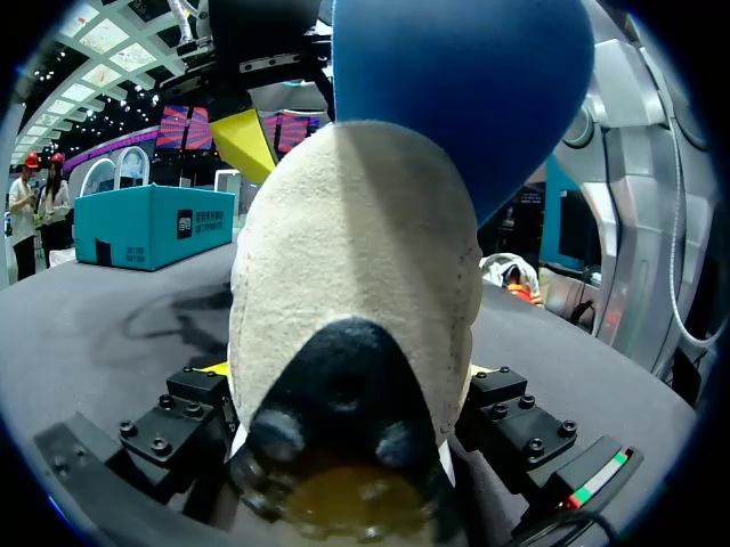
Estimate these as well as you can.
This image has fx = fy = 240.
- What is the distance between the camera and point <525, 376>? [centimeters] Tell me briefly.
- From where the picture was taken, point <525, 376> is about 13.8 centimeters away.
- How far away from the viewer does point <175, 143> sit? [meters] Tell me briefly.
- Looking through the camera, point <175, 143> is about 4.289 meters away.
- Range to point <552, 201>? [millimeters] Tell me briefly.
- Point <552, 201> is at a depth of 1741 millimeters.
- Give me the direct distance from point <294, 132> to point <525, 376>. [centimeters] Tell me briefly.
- The Euclidean distance from point <294, 132> to point <525, 376> measures 647.1 centimeters.
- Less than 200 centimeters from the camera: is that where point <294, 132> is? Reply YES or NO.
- NO
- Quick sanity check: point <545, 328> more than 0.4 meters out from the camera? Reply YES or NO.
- NO
